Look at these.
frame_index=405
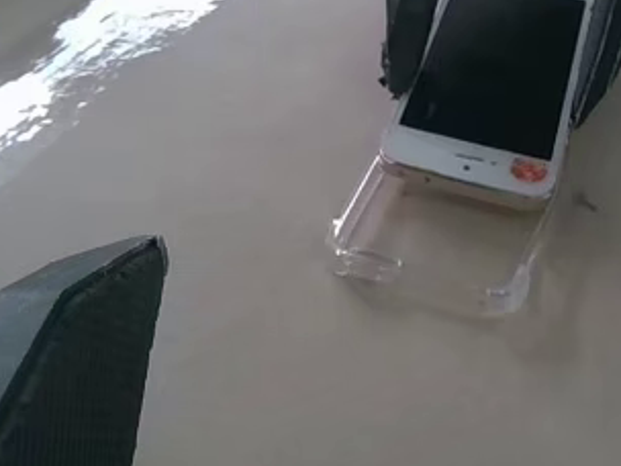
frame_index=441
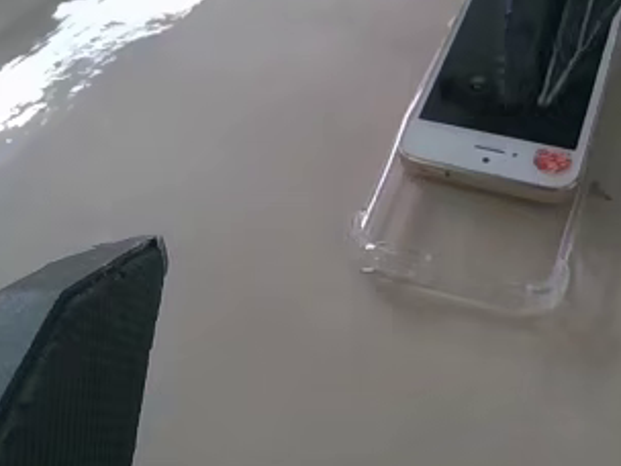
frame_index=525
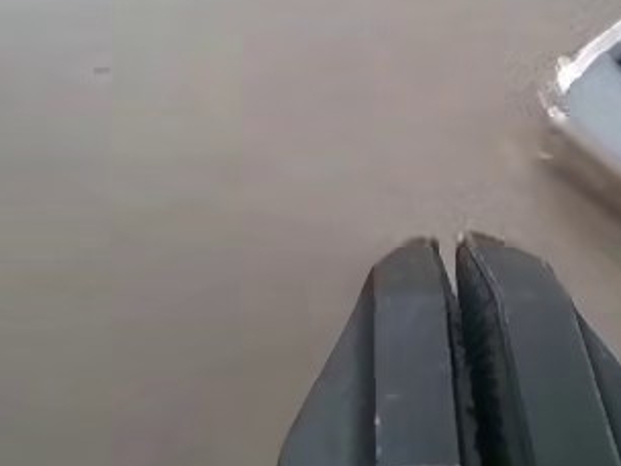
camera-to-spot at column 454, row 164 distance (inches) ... 5.1
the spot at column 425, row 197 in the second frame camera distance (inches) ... 8.9
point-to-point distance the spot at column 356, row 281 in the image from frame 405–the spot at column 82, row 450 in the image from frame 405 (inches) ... 5.8
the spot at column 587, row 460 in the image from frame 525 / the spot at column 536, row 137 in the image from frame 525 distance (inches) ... 3.1
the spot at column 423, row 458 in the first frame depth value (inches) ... 7.2
